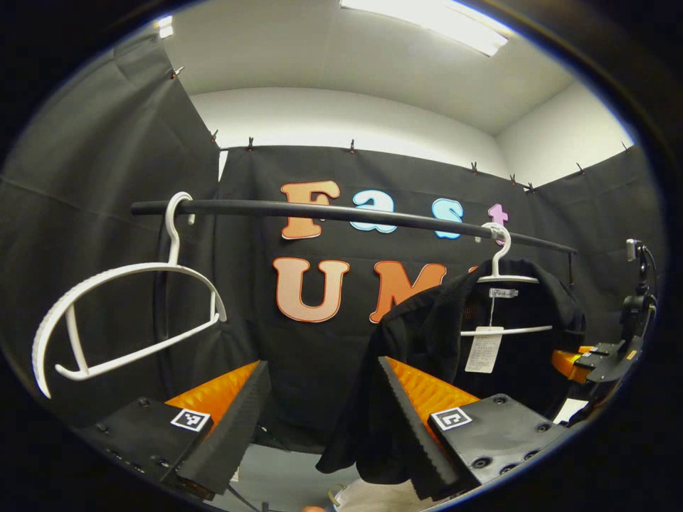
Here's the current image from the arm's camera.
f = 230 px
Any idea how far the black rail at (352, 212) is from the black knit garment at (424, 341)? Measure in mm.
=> 247 mm.
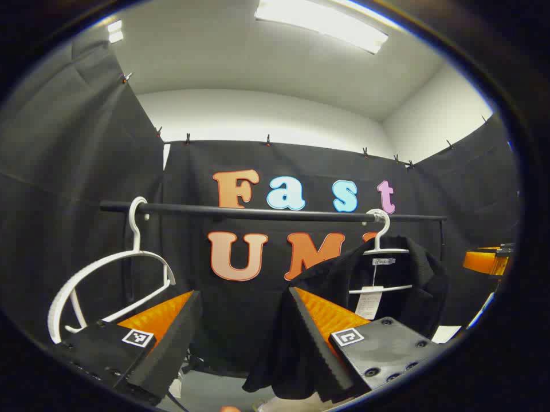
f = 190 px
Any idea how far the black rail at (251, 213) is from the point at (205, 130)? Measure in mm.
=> 1980 mm.
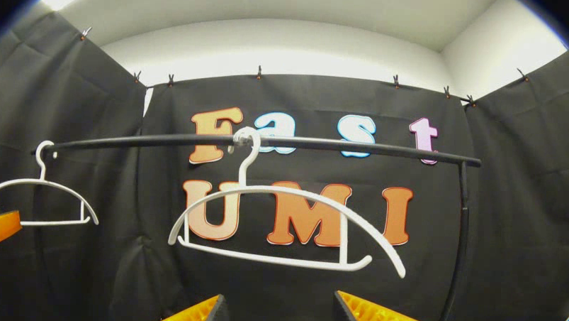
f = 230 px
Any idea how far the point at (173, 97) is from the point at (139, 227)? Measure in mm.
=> 953 mm.
